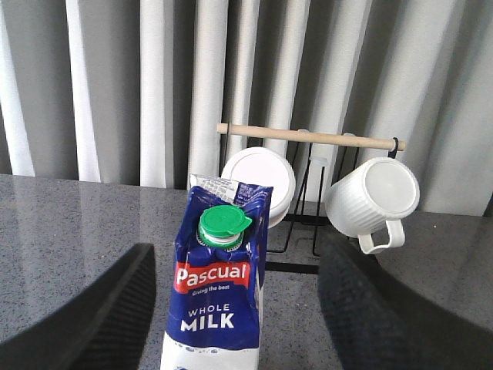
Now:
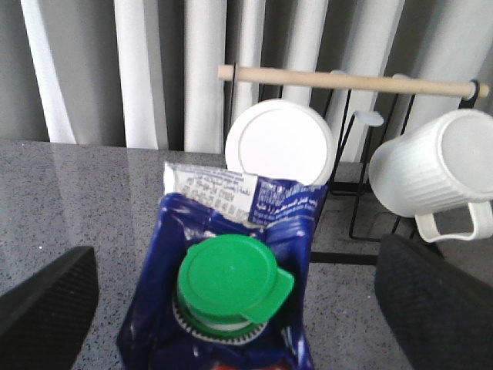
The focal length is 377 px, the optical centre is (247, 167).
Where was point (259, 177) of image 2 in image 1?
[239, 182]
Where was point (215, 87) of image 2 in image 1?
[213, 139]
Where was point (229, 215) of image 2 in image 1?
[224, 199]
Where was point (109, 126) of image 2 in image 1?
[128, 169]
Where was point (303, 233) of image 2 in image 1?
[259, 206]
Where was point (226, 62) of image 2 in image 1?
[222, 121]
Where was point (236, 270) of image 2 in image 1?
[226, 217]
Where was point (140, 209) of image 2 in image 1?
[153, 231]
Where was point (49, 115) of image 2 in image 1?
[82, 159]
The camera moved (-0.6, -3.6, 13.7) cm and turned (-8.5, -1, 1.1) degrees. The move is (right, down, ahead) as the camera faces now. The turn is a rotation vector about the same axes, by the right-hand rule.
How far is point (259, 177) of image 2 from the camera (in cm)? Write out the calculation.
Same point in image 1: (239, 182)
Lens distortion: small
Corrected for the turn = (239, 182) rotated by (8.5, 1, -1.1) degrees = (245, 126)
Parallax in y = 126 - 177 = -51 px
Pixels from centre = 126 - 167 = -41 px
Depth = (focal length * move down - pixels from centre * move ahead) / parallax = (377 * (-3.6) - (-41) * 13.7) / (-51) = (-1357.2 - (-561.7)) / (-51) = -795.5 / (-51) = 15.6 cm
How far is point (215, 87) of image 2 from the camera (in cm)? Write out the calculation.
Same point in image 1: (213, 139)
Lens distortion: small
Corrected for the turn = (213, 139) rotated by (8.5, 1, -1.1) degrees = (218, 82)
Parallax in y = 82 - 87 = -5 px, too small to triangulate
Depth by eye ~ 49.6 cm
